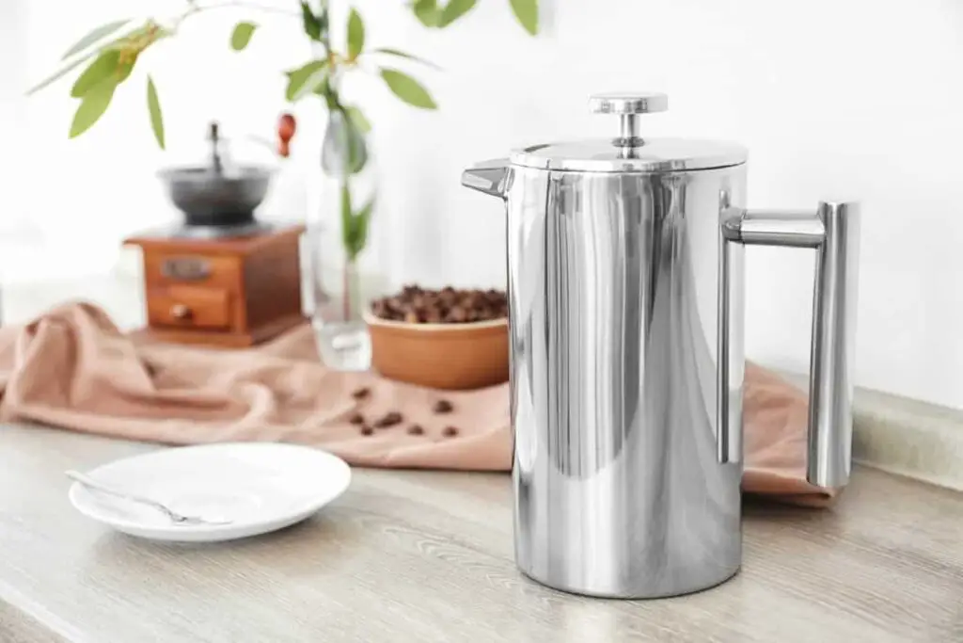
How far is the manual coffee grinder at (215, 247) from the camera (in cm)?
148.2
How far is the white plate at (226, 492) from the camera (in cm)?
113.9
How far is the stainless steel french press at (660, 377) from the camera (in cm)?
96.3
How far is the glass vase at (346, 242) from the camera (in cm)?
141.5
